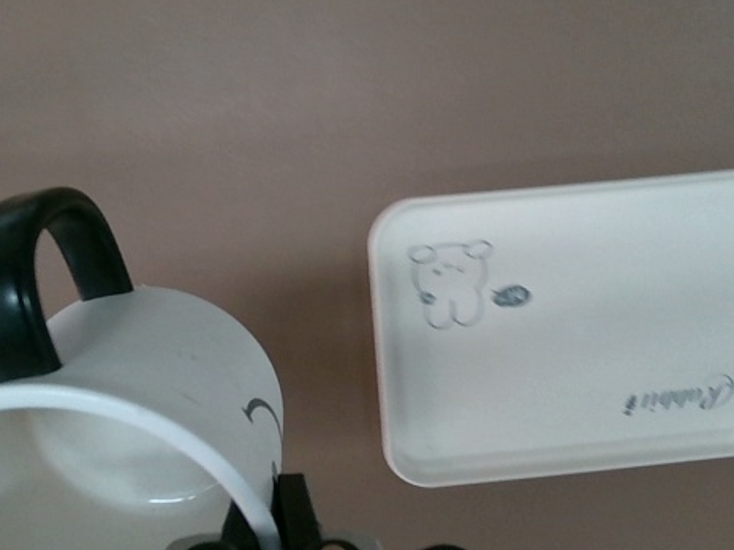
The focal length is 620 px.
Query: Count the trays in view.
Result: one
Query: Need to know if the point at <290, 94> is further from the camera than the point at <208, 335>. Answer yes or no.
Result: Yes.
Query: I'd like the distance from the camera to the point at <470, 185>. In m, please.
Result: 0.447 meters.
Query: Estimate how far from the lens the cup near <60, 492> is. In m, please.
Result: 0.180 meters.
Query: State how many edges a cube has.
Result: 12 edges
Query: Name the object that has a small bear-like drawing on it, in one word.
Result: tray
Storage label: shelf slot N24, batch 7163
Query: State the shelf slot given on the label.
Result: N24
Query: For this image, determine the depth of the point at <219, 19>. In m, please.
Result: 0.409 meters.
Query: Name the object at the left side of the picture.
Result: a white mug with a black handle
